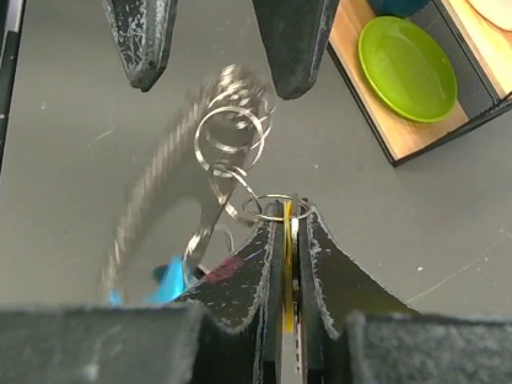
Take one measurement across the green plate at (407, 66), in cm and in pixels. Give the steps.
Physical size: about 14.7 cm
Edges: (364, 26), (448, 111)
Size in the image = sqrt((448 - 364)^2 + (111 - 26)^2) = 120 px
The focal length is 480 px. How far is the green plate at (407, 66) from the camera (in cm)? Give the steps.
Distance = focal length * physical size / size in the image = 480 * 14.7 / 120 = 58.8 cm
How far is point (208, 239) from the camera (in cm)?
42.4
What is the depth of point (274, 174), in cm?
48.4
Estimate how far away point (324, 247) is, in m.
0.108
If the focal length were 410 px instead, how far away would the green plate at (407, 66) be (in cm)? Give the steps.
Distance = focal length * physical size / size in the image = 410 * 14.7 / 120 = 50.2 cm
